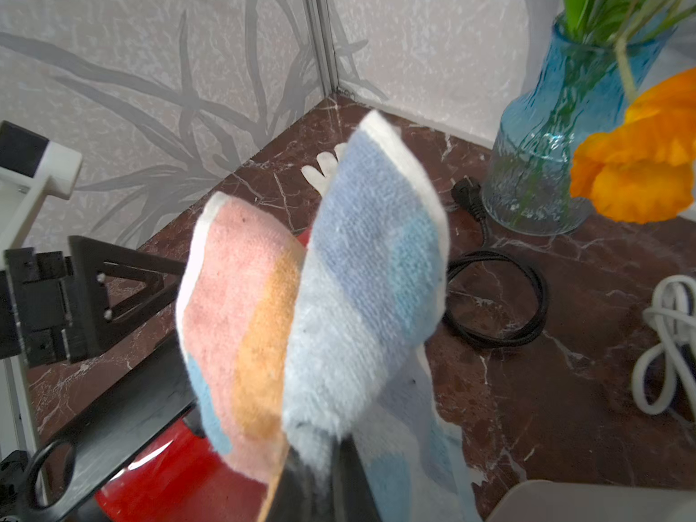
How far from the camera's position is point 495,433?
11.80 inches

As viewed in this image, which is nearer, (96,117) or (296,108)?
(96,117)

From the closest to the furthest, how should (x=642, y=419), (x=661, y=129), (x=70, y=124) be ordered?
(x=661, y=129)
(x=642, y=419)
(x=70, y=124)

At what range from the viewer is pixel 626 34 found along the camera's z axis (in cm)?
25.1

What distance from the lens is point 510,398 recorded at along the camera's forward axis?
314 millimetres

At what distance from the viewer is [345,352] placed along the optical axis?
0.074 meters

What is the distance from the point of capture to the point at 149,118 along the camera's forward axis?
1.520 ft

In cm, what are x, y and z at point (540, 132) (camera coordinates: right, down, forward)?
(19.7, -12.4, 33.5)

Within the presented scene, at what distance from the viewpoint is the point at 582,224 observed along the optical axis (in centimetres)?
40.7

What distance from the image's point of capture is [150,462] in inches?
5.67

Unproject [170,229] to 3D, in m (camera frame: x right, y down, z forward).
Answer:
(-0.315, -0.052, 0.509)

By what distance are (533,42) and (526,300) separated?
30.8 centimetres

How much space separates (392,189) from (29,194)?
248 millimetres

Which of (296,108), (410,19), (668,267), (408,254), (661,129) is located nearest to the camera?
(408,254)

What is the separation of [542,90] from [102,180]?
1.981ft

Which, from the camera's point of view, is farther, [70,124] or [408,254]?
[70,124]

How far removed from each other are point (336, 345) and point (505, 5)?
50.1 centimetres

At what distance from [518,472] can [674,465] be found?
4.65 inches

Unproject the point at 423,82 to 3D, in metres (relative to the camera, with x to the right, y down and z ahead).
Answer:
(0.128, -0.291, 0.546)

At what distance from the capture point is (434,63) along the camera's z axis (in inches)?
20.09

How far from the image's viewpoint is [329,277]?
0.251ft

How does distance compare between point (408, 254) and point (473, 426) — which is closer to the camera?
point (408, 254)

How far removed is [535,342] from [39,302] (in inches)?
16.46
